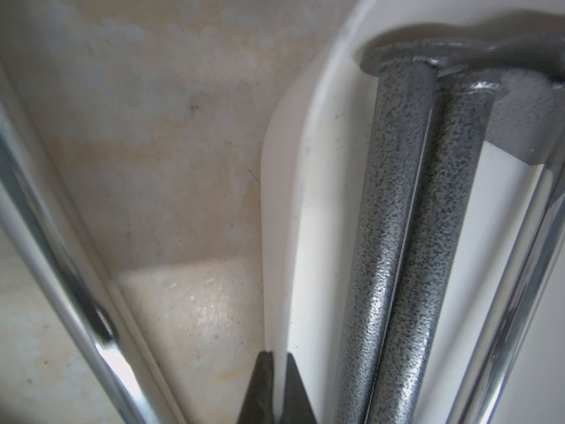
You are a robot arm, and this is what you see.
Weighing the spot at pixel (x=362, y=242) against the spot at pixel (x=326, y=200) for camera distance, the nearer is the spot at pixel (x=362, y=242).
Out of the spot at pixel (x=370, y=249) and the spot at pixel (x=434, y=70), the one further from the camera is the spot at pixel (x=370, y=249).
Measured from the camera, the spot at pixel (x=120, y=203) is 10 cm away.
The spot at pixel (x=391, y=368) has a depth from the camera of 12 cm.
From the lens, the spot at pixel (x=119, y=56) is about 9 cm away.
